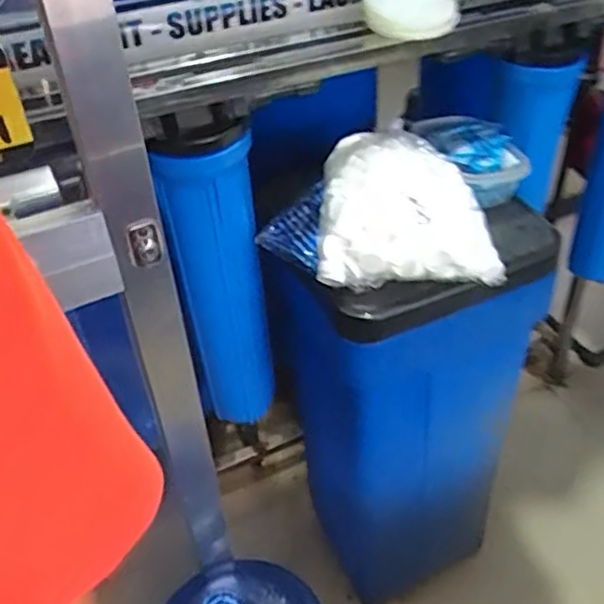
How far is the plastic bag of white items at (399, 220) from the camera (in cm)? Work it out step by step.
Edge pixels: (315, 265), (504, 265)
Physical span ≈ 22.8 cm
Span in the image = 504 - 315 = 189 px
Focal length ≈ 660 px
Distance from the camera = focal length × physical span / span in the image = 660 × 22.8 / 189 = 79.6 cm
